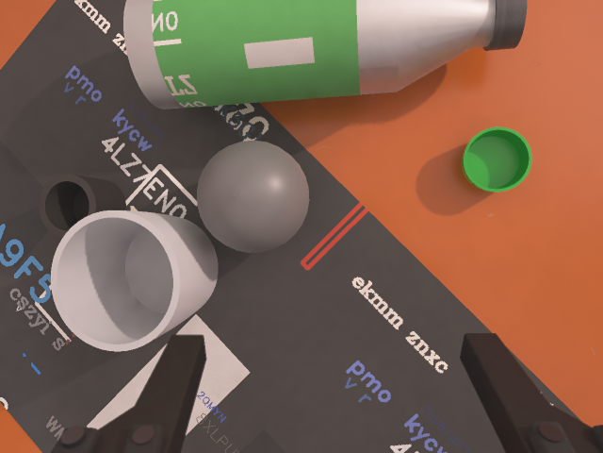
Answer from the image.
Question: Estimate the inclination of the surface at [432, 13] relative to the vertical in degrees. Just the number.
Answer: 61

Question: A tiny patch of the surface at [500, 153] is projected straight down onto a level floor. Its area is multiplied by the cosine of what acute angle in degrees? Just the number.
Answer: 0

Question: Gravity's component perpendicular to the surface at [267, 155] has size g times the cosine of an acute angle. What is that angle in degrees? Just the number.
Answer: 52

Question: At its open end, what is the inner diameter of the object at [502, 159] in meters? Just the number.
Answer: 0.032

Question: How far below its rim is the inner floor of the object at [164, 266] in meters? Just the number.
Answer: 0.058

